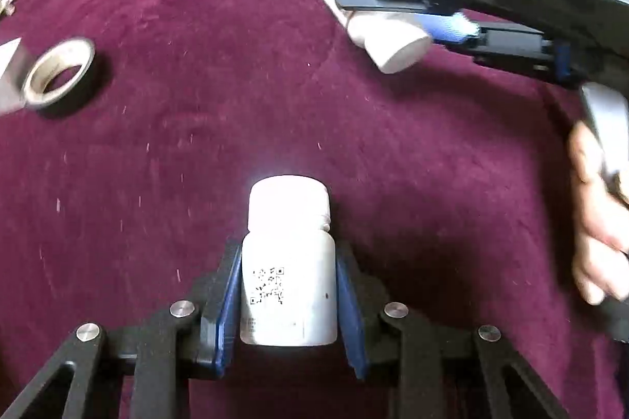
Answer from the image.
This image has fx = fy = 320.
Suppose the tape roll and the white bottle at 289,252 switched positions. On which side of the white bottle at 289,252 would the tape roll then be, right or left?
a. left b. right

b.

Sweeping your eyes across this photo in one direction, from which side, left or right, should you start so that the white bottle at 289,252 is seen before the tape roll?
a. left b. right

b.

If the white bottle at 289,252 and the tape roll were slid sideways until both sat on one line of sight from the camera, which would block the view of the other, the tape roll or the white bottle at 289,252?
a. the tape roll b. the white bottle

b.

